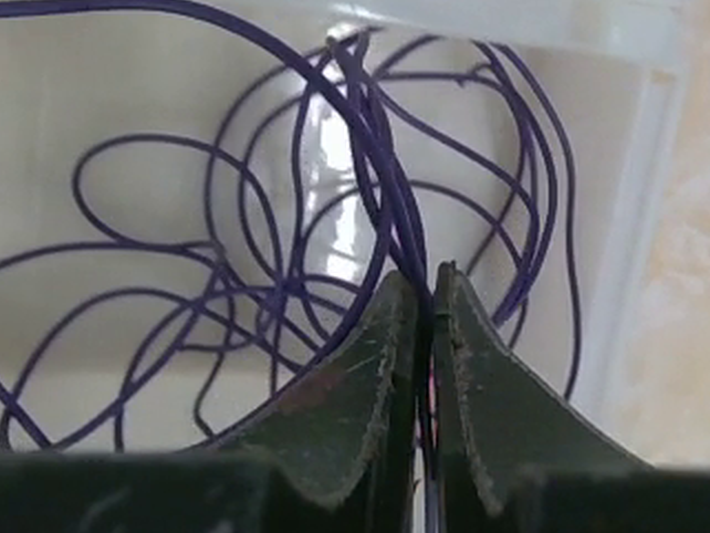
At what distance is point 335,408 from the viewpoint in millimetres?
90

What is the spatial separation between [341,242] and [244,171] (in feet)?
0.104

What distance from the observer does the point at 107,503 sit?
3.5 cm

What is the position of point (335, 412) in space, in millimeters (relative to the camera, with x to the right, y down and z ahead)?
(-2, 14, 89)

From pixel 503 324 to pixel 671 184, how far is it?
6.7cm

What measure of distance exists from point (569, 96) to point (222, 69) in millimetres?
83

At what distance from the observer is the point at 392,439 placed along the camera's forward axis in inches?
3.24

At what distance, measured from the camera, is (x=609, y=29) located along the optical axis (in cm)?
14.1

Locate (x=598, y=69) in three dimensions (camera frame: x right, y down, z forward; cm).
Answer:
(5.6, -4.5, 19.3)

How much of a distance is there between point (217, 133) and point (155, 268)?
37 millimetres

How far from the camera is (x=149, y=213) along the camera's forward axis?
211mm

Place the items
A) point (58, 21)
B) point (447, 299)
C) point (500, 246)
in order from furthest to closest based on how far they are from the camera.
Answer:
point (500, 246)
point (58, 21)
point (447, 299)

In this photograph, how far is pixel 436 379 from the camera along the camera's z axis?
0.328ft

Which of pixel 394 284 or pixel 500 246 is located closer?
pixel 394 284

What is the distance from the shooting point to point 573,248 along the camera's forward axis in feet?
0.701

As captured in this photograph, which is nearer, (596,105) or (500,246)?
(596,105)

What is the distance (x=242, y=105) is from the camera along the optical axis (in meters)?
0.205

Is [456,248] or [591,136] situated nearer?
[591,136]

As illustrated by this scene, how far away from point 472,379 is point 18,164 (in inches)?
5.55

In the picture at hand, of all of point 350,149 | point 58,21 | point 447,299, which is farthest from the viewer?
point 350,149

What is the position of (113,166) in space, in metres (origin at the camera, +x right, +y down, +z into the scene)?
(-0.055, -0.023, 0.206)

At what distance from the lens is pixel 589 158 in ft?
0.663

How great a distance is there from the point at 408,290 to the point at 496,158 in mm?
103
